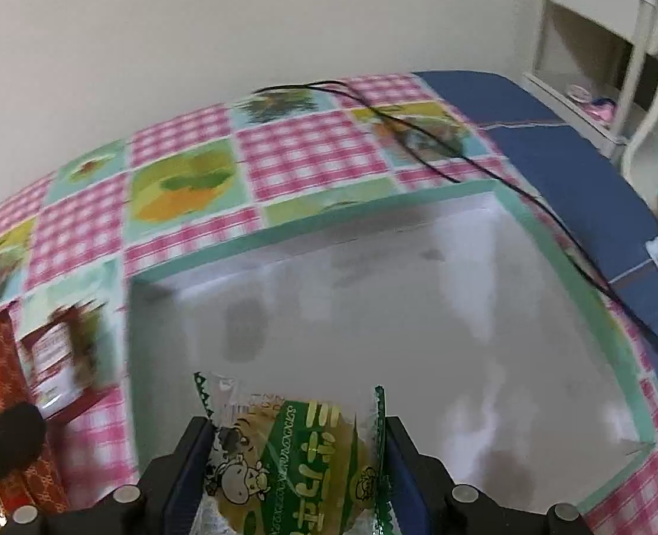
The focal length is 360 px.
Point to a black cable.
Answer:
(460, 159)

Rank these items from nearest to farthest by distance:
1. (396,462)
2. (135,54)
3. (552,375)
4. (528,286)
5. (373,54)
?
(396,462) → (552,375) → (528,286) → (135,54) → (373,54)

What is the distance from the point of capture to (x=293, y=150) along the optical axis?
13.47 inches

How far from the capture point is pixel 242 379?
0.206 m

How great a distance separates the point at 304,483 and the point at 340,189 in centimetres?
25.5

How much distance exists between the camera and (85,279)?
266 mm

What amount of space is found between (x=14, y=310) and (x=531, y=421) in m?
0.435

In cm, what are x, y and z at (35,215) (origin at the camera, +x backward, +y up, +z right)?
(-32.9, 8.1, -34.5)

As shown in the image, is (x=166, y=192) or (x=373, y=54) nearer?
(x=166, y=192)

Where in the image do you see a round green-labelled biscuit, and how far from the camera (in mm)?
(290, 478), 88 mm

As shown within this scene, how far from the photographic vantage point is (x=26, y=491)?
0.288ft

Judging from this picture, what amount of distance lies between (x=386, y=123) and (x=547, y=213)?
0.612ft

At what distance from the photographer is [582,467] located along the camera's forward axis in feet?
0.521

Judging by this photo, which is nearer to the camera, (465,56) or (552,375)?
(552,375)

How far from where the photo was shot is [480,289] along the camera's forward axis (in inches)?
9.48

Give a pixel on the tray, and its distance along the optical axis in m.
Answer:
(572, 291), 0.217 m

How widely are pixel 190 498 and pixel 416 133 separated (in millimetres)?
367

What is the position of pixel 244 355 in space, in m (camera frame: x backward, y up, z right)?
(-0.216, -0.054, -0.053)

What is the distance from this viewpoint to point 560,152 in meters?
0.361

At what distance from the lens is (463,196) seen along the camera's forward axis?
0.274 m
